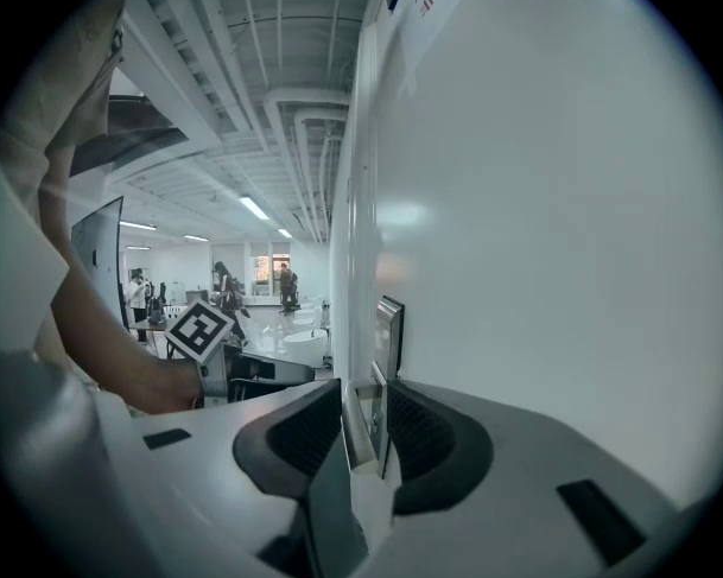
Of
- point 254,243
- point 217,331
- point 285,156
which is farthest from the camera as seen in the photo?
point 254,243

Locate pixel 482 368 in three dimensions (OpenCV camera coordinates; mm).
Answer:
(70, 46, 86)

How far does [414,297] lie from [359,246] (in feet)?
0.714

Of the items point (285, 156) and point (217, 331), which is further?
point (285, 156)

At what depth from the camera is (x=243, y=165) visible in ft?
5.286

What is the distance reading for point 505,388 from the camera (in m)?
0.069

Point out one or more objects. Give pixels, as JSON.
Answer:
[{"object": "lever handle", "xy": [360, 429]}]

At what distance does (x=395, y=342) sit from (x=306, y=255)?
4.221 m

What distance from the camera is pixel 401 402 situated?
8.7 centimetres

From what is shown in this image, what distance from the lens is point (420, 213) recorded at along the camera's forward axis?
6.18 inches

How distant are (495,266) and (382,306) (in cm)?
17.2

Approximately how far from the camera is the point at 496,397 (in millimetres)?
73

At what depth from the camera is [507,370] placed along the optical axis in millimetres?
70

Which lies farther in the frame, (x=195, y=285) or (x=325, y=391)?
(x=195, y=285)

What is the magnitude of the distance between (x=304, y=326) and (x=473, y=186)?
3.655 metres

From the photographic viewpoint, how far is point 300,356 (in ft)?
8.212

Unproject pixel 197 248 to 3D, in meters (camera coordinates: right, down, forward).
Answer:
(-3.835, -0.968, 3.304)

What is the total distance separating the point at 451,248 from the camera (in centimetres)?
11.7
